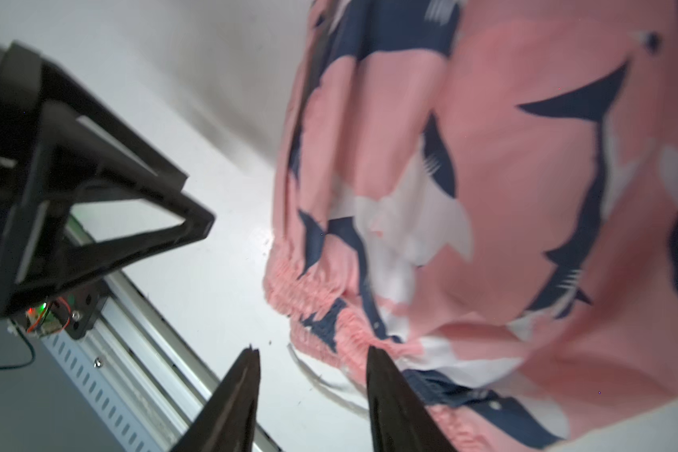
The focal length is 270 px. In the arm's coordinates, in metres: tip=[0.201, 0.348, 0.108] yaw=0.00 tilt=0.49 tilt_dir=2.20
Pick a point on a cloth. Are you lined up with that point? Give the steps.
Cloth: at (483, 185)
Where the gripper would land: (342, 291)
Error right in the picture ≈ 0.072 m
Error up in the picture ≈ 0.060 m
Picture right, in the arm's axes = (cos(yaw), sin(yaw)) = (cos(0.00), sin(0.00)) = (1.000, 0.000)
Picture up, in the arm's axes = (-sin(yaw), cos(yaw)) = (0.000, 1.000)
Move = error right × picture right + error up × picture up = 0.072 × (1.000, 0.000) + 0.060 × (0.000, 1.000) = (0.072, 0.060) m
Goal = tip + move = (0.201, 0.348) + (0.072, 0.060) = (0.273, 0.408) m
Length of the move = √(0.072² + 0.060²) = 0.094 m
Lined up (within 0.02 m)? 0.094 ≥ 0.02, so no
